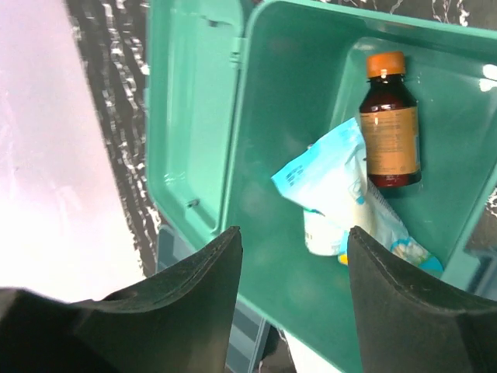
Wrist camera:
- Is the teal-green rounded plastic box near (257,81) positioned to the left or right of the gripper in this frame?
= left
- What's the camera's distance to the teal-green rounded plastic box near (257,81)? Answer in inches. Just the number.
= 8.8
